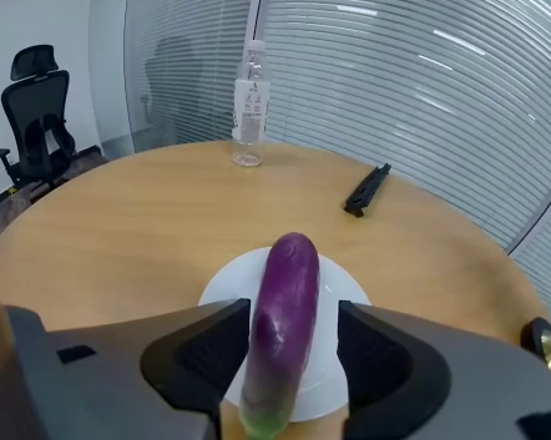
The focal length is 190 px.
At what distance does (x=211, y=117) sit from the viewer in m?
0.739

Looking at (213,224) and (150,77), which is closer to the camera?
(213,224)

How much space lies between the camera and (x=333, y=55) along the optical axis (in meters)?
0.393

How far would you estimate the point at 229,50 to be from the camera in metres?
0.534

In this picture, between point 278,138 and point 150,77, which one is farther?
point 150,77

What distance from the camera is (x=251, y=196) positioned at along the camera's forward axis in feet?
0.973

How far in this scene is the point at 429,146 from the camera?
386 mm

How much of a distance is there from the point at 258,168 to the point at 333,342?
0.323 m

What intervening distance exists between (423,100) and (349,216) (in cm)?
38.9

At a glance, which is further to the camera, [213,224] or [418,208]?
[418,208]

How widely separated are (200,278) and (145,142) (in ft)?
4.592

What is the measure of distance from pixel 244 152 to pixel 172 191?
153 millimetres

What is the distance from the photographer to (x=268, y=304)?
125 millimetres

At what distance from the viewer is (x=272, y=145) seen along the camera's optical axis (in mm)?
490

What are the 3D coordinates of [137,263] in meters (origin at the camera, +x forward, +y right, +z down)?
(0.178, -0.146, 0.047)

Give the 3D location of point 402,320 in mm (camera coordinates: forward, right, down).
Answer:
(59, 48, 40)

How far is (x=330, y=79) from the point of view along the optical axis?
43.4 centimetres

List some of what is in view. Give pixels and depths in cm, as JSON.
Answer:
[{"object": "eggplant", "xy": [279, 317], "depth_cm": 12.0}]
